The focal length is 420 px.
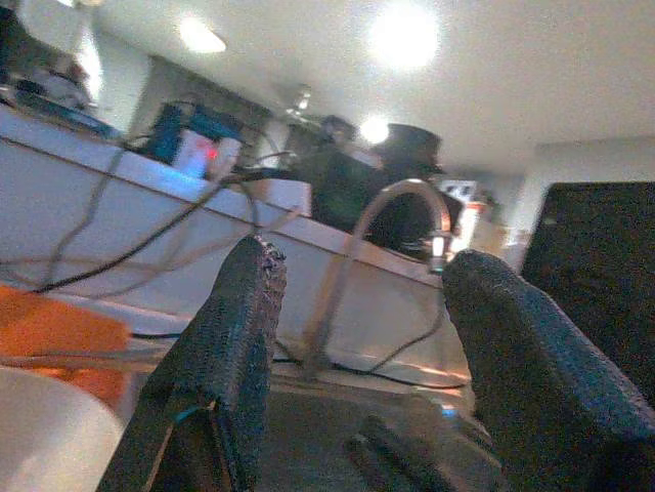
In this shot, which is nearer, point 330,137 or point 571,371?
point 571,371

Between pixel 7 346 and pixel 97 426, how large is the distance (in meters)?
0.220

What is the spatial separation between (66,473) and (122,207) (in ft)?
1.227

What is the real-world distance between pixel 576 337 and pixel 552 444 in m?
0.017

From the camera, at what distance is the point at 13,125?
0.458m

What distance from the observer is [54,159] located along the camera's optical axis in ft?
1.573

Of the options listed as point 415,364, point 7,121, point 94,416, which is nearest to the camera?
point 94,416

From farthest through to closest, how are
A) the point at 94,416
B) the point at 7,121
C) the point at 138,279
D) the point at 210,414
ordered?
the point at 138,279
the point at 7,121
the point at 94,416
the point at 210,414

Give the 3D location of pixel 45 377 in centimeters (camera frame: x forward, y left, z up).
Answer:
(26.5, 18.5, -8.2)

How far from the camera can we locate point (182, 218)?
52.5 cm

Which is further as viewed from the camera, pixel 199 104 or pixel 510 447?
pixel 199 104

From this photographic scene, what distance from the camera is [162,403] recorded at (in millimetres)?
60

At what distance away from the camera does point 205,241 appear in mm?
575

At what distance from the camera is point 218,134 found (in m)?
0.603

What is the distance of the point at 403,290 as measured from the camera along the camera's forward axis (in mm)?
775

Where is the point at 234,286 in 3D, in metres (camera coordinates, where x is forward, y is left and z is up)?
(0.079, 0.019, -0.007)

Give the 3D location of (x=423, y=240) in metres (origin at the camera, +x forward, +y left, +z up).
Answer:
(0.505, -0.110, 0.011)

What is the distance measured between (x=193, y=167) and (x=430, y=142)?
0.497 meters

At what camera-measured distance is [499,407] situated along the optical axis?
0.250 feet

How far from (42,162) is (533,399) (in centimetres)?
56.4

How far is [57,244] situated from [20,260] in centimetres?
4.2

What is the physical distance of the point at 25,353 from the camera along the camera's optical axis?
0.386 m

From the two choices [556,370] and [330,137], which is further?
[330,137]
